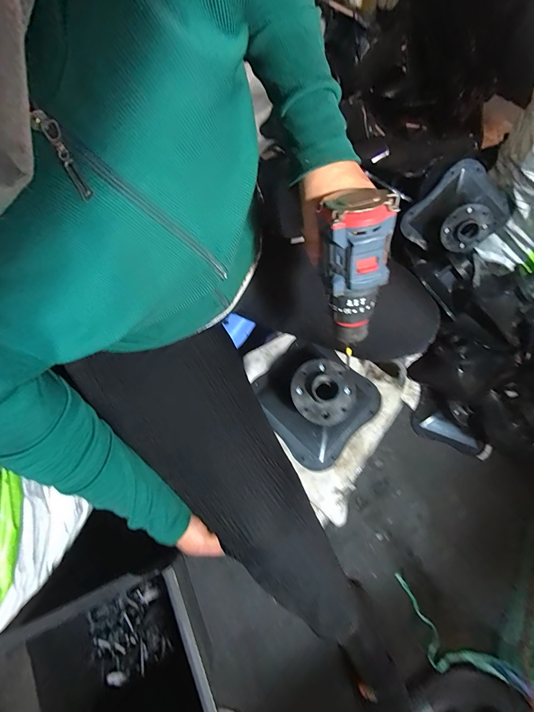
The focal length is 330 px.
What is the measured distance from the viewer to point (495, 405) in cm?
73.4

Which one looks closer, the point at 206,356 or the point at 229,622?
the point at 206,356

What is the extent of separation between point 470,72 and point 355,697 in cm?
164.4

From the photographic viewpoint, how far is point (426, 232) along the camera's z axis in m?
0.79

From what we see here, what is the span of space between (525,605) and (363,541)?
371 mm

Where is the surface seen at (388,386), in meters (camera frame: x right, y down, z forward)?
(0.215, 0.054, 0.577)

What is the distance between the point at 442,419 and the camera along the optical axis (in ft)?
2.60

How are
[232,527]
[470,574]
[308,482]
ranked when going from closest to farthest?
[232,527] → [308,482] → [470,574]

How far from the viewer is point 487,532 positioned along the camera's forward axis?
76.0 cm

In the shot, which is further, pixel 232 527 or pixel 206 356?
pixel 206 356

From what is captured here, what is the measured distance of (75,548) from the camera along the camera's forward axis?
64.1 cm

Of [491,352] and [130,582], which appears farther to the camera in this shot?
[491,352]

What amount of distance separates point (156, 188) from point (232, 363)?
0.31 meters

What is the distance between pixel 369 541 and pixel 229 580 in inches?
12.55

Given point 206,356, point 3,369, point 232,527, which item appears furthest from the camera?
point 206,356

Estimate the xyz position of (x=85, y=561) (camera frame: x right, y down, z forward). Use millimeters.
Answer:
(-351, 397, 632)

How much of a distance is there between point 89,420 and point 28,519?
0.714 ft

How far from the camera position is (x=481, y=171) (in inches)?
26.95

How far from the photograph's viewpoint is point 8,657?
1.523 ft

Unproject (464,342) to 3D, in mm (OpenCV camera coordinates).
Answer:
(459, -32, 762)

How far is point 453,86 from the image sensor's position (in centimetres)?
102.0

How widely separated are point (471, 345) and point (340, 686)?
774 mm

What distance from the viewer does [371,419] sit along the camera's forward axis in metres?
0.56
